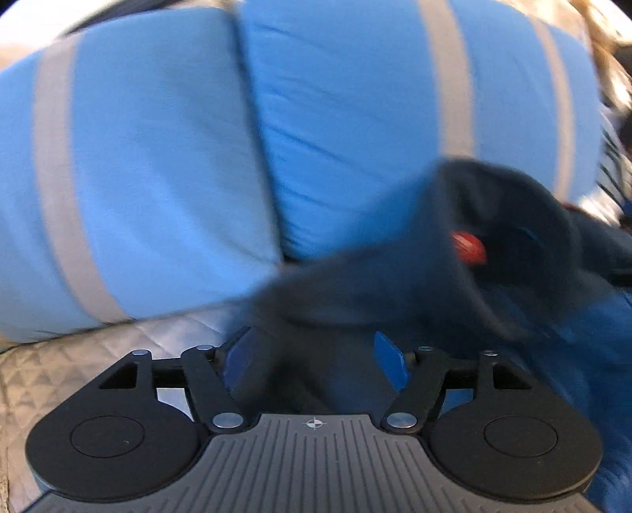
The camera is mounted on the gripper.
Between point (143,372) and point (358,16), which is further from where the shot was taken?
Point (358,16)
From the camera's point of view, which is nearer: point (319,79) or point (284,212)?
Point (319,79)
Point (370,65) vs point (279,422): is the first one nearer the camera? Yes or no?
No
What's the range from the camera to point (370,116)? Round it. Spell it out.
Twenty-four centimetres
